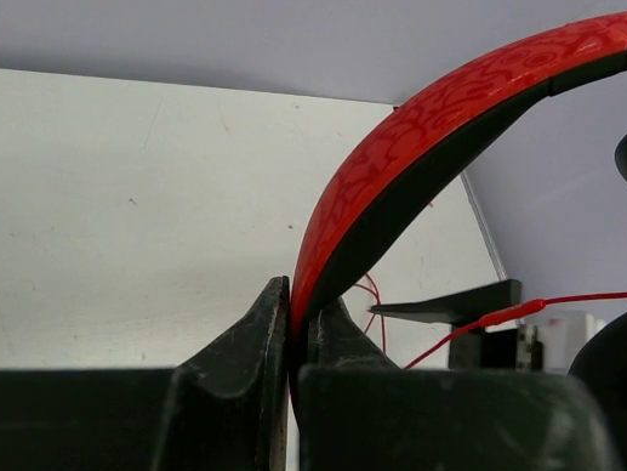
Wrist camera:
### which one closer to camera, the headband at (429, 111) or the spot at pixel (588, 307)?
the headband at (429, 111)

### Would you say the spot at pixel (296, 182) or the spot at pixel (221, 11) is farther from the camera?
the spot at pixel (296, 182)

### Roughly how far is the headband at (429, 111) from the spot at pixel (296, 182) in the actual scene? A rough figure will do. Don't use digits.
twenty-three inches

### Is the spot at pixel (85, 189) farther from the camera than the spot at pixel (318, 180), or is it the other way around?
the spot at pixel (318, 180)

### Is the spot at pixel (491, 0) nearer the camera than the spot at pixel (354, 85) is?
yes

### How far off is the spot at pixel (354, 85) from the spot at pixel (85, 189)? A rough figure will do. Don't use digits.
eighteen inches

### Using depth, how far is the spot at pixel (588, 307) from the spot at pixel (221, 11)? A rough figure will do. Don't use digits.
twenty-eight inches

